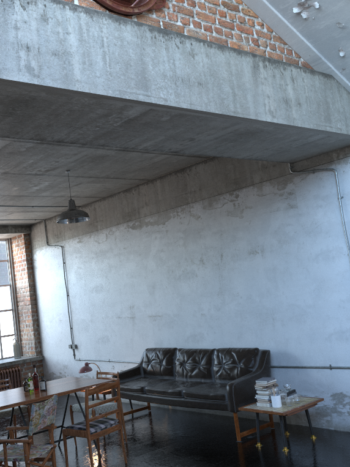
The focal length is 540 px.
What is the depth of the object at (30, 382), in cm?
694.5
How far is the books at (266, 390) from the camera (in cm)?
664.5
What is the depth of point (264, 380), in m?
6.650
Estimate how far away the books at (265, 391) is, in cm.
664.8
